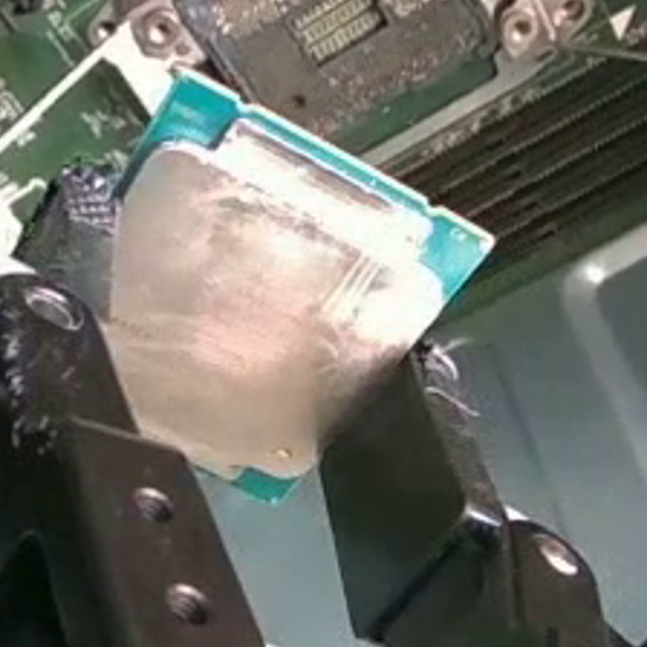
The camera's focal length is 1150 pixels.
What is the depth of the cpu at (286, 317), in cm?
14.9
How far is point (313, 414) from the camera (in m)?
0.15
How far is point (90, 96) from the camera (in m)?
0.28
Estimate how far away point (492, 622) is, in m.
0.11
